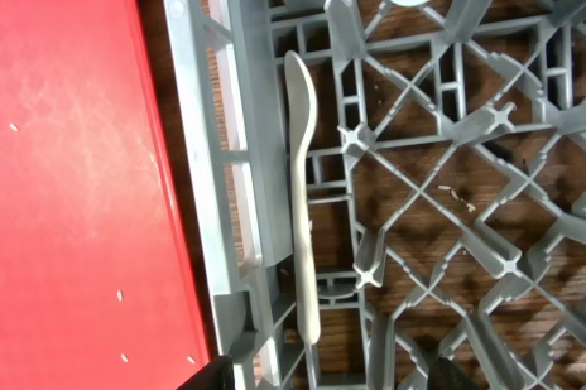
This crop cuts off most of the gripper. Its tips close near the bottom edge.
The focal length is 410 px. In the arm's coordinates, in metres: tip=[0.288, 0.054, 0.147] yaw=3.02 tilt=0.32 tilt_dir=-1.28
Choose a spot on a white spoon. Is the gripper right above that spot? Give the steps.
White spoon: pixel (302, 99)
Where the gripper would land: (365, 248)
Offset right in the picture: about -0.034 m
Offset up in the picture: about 0.085 m
Picture right, in the arm's axes = (cos(yaw), sin(yaw)) = (cos(3.02), sin(3.02)) = (-0.993, 0.121)
Picture up, in the arm's axes = (-sin(yaw), cos(yaw)) = (-0.121, -0.993)
Move = offset right * picture right + offset up * picture up = -0.034 * (-0.993, 0.121) + 0.085 * (-0.121, -0.993) = (0.023, -0.089) m
Goal = tip + move = (0.288, 0.054) + (0.023, -0.089) = (0.311, -0.035) m
Distance to move = sqrt(0.023^2 + (-0.089)^2) = 0.092 m
Lined up (within 0.02 m)? 0.092 >= 0.02, so no
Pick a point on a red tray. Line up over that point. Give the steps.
Red tray: pixel (70, 338)
Where the gripper would land: (365, 248)
Offset right in the picture: about -0.212 m
Offset up in the picture: about -0.074 m
Picture right, in the arm's axes = (cos(yaw), sin(yaw)) = (cos(3.02), sin(3.02)) = (-0.993, 0.121)
Picture up, in the arm's axes = (-sin(yaw), cos(yaw)) = (-0.121, -0.993)
Move = offset right * picture right + offset up * picture up = -0.212 * (-0.993, 0.121) + (-0.074) * (-0.121, -0.993) = (0.219, 0.048) m
Goal = tip + move = (0.288, 0.054) + (0.219, 0.048) = (0.507, 0.102) m
Distance to move = sqrt(0.219^2 + 0.048^2) = 0.224 m
Already lined up (within 0.02 m)? 0.224 >= 0.02, so no
